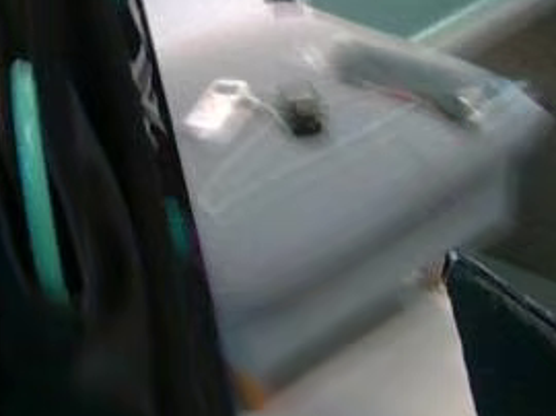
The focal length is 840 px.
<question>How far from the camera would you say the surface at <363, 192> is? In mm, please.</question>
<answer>~890 mm</answer>
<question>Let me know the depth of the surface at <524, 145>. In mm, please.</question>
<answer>~983 mm</answer>
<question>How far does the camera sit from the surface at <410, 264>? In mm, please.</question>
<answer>~985 mm</answer>
